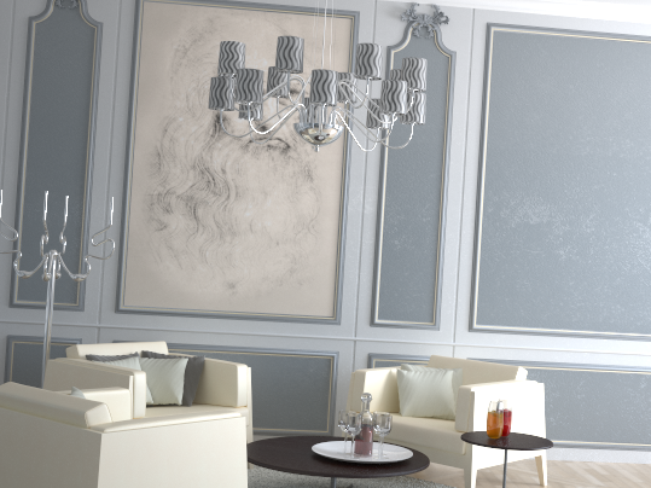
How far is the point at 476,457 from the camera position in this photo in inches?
203

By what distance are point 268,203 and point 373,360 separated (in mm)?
1106

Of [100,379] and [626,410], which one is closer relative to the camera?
[100,379]

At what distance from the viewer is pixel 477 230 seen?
20.7ft

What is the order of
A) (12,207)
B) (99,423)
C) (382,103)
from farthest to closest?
(12,207) > (382,103) > (99,423)

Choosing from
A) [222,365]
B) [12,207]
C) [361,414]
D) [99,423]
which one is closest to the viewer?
[99,423]

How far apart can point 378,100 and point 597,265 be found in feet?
6.55

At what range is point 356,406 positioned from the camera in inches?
221

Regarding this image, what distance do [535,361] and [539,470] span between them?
88 centimetres

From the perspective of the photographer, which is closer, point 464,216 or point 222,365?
point 222,365

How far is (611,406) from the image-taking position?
6.38 metres

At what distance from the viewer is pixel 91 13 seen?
619 cm

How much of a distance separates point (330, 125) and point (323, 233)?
155 centimetres

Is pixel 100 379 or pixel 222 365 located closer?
pixel 100 379

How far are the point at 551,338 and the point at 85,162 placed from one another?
115 inches

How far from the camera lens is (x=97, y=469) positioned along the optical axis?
359 cm

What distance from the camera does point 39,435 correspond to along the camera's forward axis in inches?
150

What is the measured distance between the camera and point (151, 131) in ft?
20.4

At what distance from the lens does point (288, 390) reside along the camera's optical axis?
6267mm

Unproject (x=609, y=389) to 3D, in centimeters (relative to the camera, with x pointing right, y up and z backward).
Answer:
(171, -88, -638)

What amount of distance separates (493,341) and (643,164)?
4.61 ft

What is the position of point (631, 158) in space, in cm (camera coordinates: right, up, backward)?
(185, 51, -638)

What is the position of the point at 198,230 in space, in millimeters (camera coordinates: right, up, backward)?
(-729, 81, -6234)
